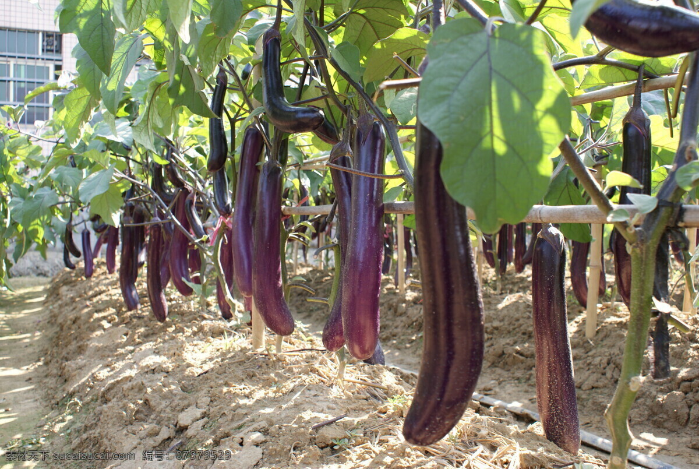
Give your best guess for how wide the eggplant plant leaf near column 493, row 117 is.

about 10.8 cm

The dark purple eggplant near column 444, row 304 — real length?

about 27.1 cm

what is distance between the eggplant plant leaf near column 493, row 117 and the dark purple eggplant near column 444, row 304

about 17.7 cm

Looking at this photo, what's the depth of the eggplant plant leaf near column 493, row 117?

about 55.1 cm

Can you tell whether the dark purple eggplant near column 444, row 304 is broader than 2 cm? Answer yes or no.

yes

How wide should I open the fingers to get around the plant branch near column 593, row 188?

about 1.1 cm

